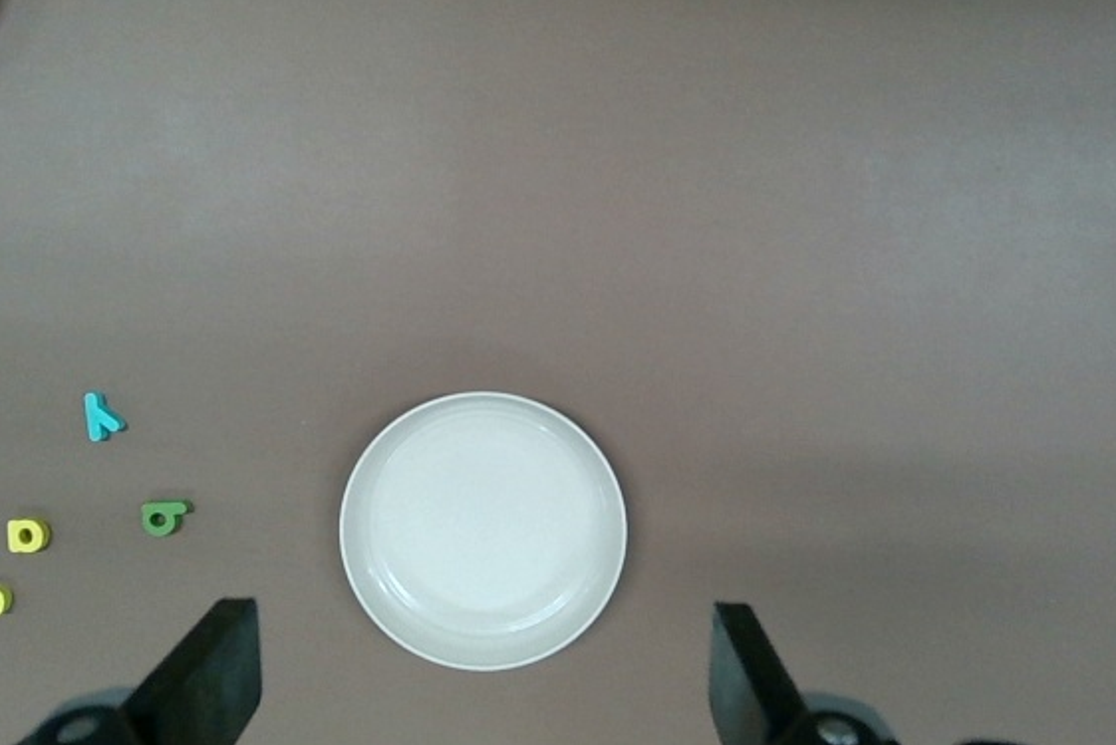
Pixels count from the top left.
Grasp planning: width of the plate near (483, 517)?
20.0cm
What distance is the plate near (483, 517) from the camera at?
55.0cm
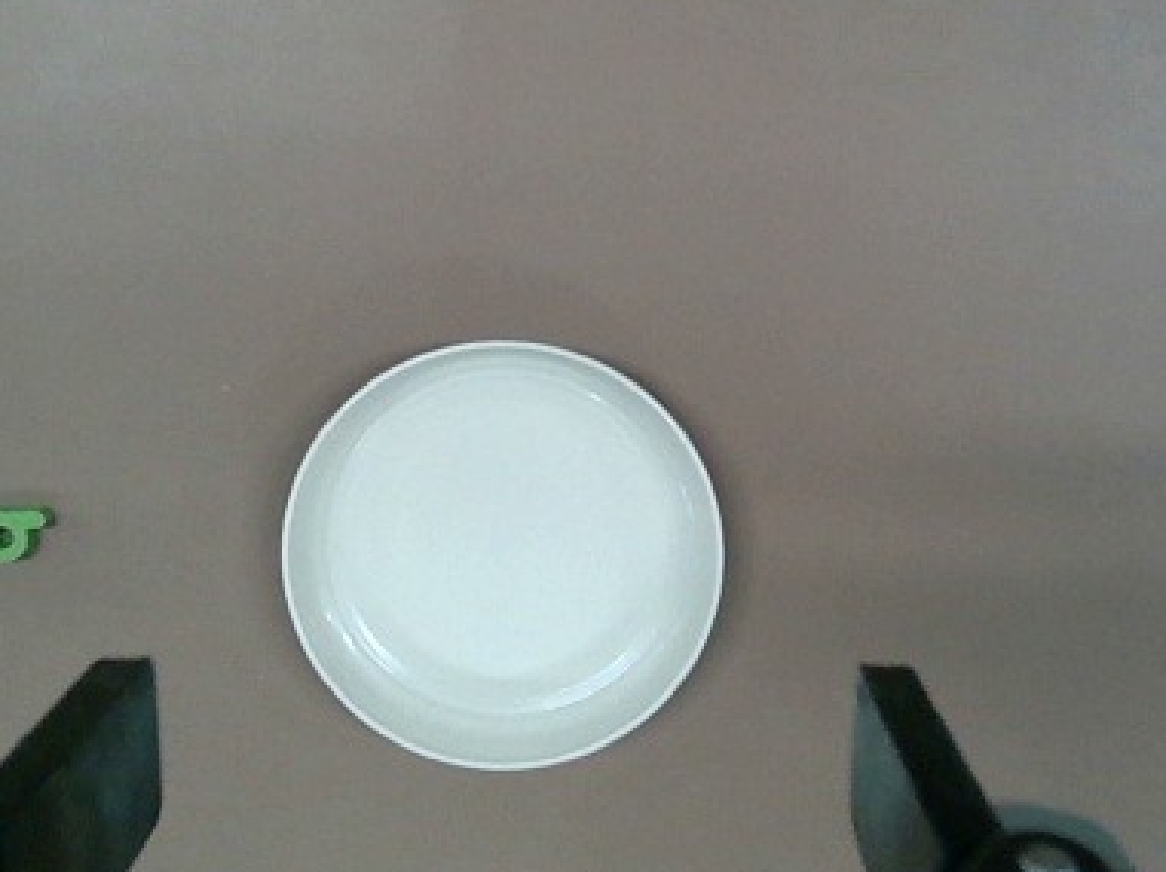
What distance is the plate near (503, 533) from the camera at?
54.9cm
